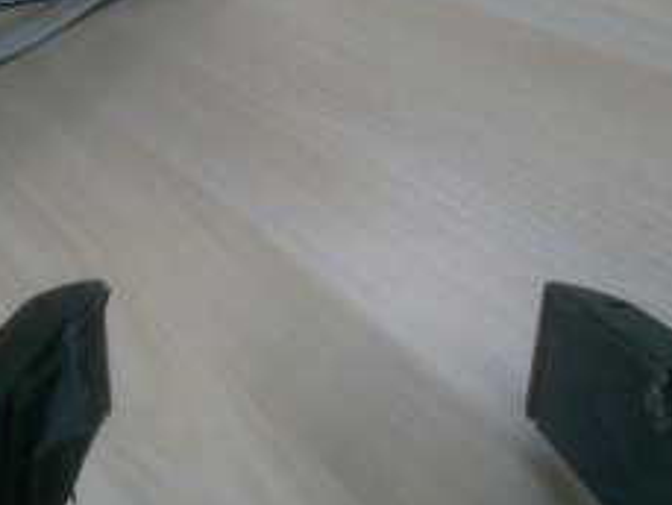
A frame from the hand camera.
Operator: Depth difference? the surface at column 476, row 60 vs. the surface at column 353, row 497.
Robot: Around 3.8 cm
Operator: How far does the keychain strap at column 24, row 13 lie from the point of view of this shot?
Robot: Around 23.7 cm
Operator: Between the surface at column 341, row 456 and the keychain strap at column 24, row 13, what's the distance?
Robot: Around 21.0 cm
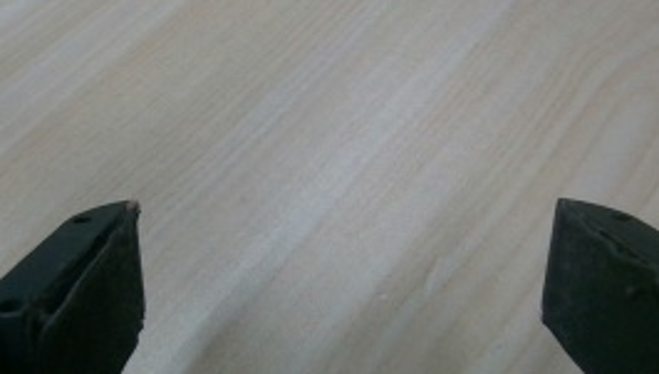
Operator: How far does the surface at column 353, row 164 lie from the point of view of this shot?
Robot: Around 14.5 cm
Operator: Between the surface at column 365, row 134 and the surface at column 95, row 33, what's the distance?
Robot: Around 9.1 cm
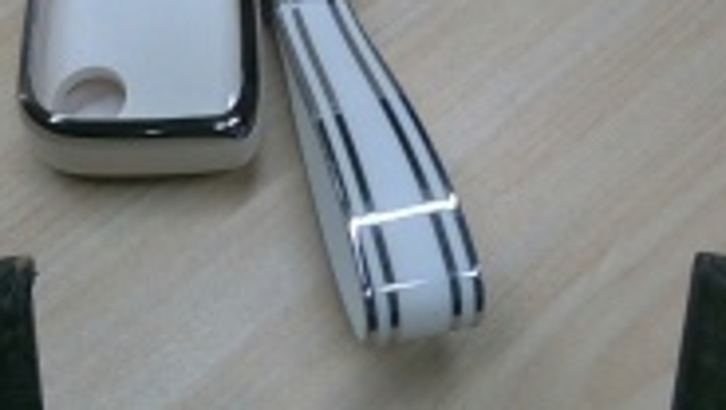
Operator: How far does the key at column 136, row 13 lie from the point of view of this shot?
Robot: Around 14.7 cm
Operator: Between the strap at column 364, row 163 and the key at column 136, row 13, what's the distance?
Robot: Around 5.0 cm
